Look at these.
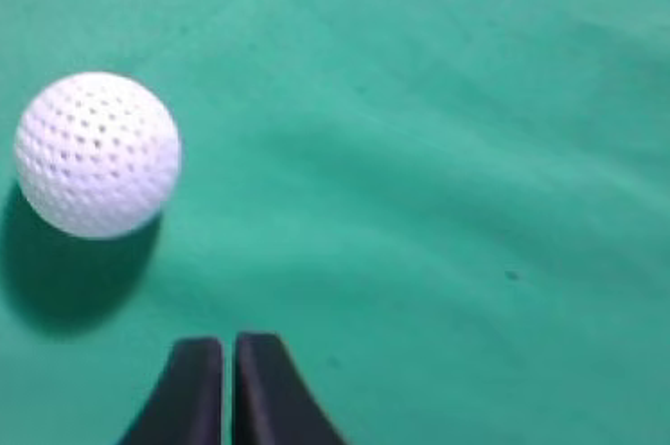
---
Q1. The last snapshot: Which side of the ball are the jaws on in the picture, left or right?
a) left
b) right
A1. b

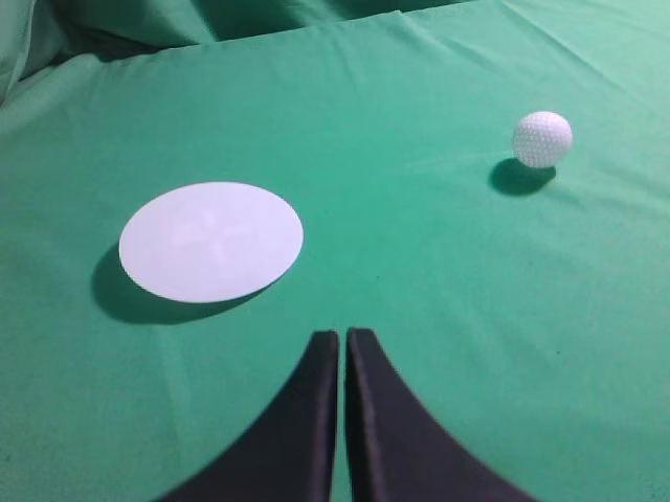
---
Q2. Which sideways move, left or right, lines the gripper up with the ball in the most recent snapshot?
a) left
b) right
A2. b

